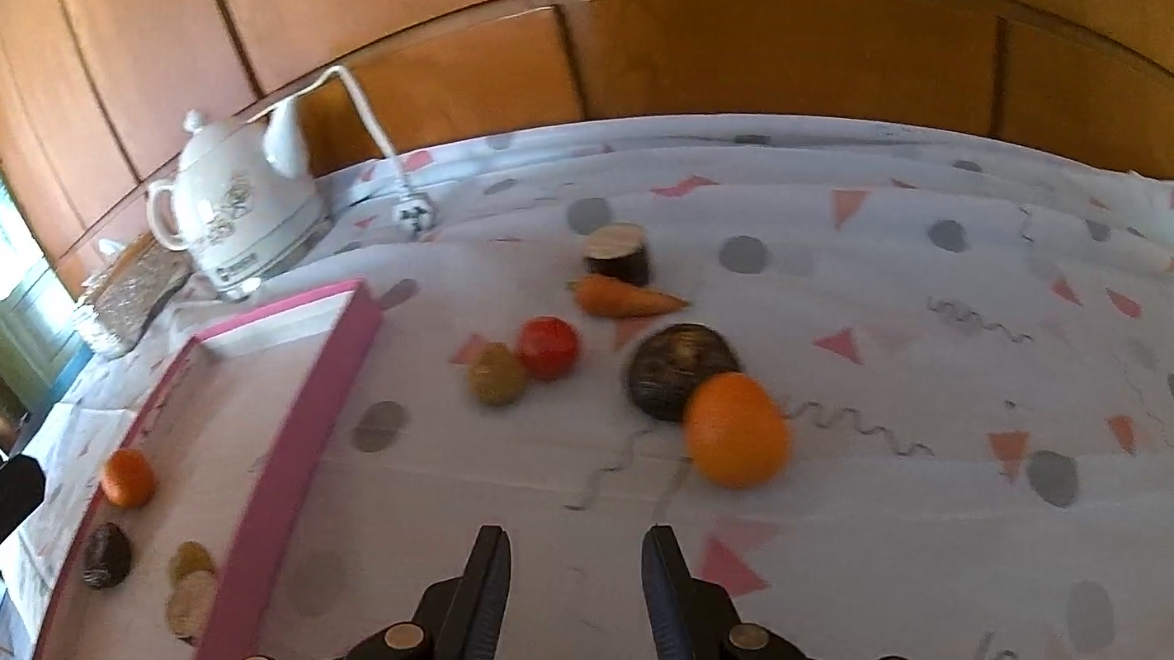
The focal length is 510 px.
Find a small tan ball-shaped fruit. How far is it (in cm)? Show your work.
Pixel: (496, 377)
Edge pixels: (478, 355), (515, 400)
Apparent size = sqrt((515 - 478)^2 + (400 - 355)^2) = 58 px
True size: about 2.6 cm
Distance = focal length * true size / apparent size = 510 * 2.6 / 58 = 22.9 cm
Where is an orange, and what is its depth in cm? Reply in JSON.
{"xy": [739, 440], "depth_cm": 15.8}
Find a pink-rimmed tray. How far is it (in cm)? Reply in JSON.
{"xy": [235, 426], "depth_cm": 26.7}
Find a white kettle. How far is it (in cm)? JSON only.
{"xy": [248, 214], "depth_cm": 37.7}
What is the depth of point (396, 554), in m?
0.19
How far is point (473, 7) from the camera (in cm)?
35.2
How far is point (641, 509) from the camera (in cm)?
18.1
